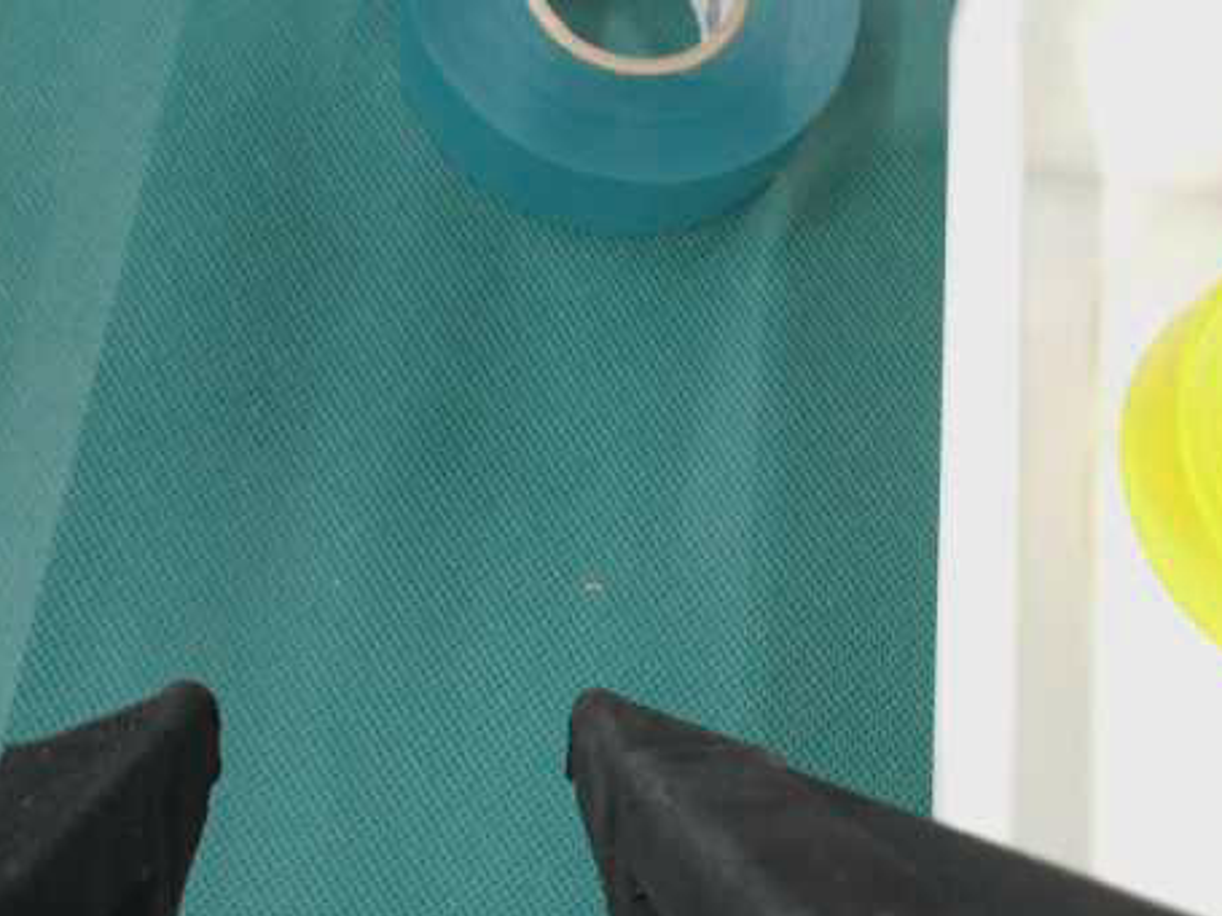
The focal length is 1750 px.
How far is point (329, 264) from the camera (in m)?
0.269
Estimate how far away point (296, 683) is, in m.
0.254
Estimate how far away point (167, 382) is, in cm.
26.1
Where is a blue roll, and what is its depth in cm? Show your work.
Position in the image: (600, 146)
Edge pixels: (420, 116), (815, 116)
Size in pixels = 815 − 420 = 395 px
Real size ≈ 6.0 cm
Distance = focal length × real size / size in pixels = 1750 × 6.0 / 395 = 26.6 cm
